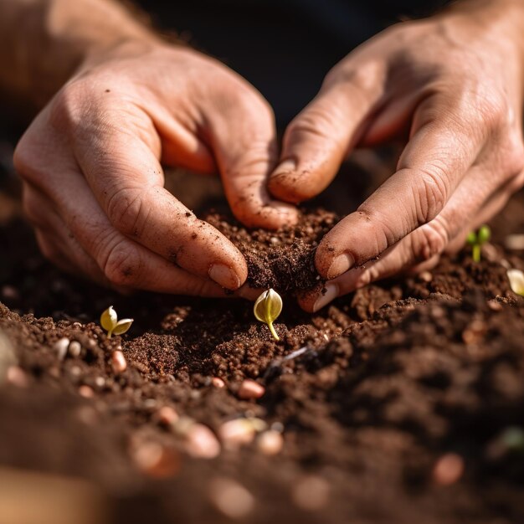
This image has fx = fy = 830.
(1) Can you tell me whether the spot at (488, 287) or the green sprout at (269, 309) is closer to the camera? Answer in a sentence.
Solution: Of the spot at (488, 287) and the green sprout at (269, 309), nearest the camera position is the green sprout at (269, 309).
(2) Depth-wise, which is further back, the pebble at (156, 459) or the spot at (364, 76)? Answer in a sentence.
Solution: Between the pebble at (156, 459) and the spot at (364, 76), the more distant from the lens is the spot at (364, 76).
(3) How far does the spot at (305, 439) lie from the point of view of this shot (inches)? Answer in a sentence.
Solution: The camera is separated from the spot at (305, 439) by 8.5 in.
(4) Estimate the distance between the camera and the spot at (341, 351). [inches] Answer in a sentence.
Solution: The camera is separated from the spot at (341, 351) by 9.7 in.
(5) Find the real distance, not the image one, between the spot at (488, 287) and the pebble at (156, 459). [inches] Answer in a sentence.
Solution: distance from the spot at (488, 287) to the pebble at (156, 459) is roughly 6.3 in
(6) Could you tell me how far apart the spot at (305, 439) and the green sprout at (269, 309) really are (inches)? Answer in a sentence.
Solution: Measured point to point, the spot at (305, 439) and the green sprout at (269, 309) are 2.4 in apart.
